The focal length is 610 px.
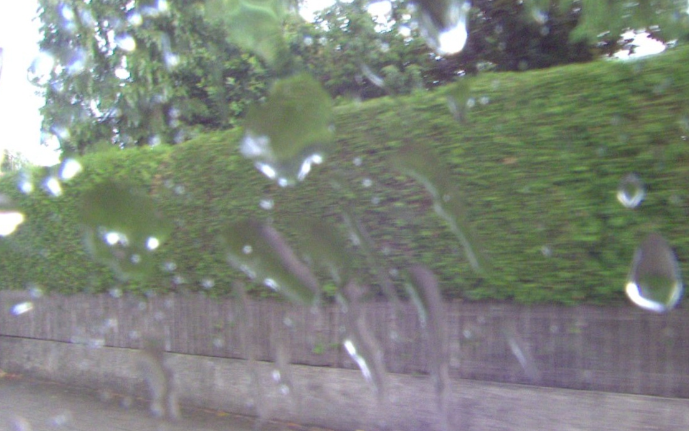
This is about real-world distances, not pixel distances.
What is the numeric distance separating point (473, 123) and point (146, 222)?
3653 millimetres

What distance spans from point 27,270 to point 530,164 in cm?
654

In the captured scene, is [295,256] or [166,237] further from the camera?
[166,237]

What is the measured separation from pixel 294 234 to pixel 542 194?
2.08 m

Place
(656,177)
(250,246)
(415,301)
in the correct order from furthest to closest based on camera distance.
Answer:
(250,246) → (415,301) → (656,177)

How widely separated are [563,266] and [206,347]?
3541 mm

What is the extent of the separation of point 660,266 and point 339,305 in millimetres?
2457

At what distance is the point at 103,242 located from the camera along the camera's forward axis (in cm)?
684

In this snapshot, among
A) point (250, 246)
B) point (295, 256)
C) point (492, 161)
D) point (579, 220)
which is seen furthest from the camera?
point (250, 246)

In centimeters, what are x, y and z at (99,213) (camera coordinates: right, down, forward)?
(-263, -1, 695)

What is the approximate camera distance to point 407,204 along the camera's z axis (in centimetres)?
449

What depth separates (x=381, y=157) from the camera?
4.64 metres

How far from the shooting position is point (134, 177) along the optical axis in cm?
668

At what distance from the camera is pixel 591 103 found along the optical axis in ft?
12.4

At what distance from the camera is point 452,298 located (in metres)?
4.32

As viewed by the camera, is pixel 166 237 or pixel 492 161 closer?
pixel 492 161

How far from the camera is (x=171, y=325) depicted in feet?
20.7

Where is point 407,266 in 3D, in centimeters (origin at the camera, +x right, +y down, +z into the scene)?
(47, 36, 448)

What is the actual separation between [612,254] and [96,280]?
5571 mm

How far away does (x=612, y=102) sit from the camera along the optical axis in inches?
144

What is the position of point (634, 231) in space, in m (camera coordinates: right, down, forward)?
(1.75, 0.08, 3.55)

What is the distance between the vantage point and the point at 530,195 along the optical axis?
392 cm

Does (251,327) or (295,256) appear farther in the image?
(251,327)
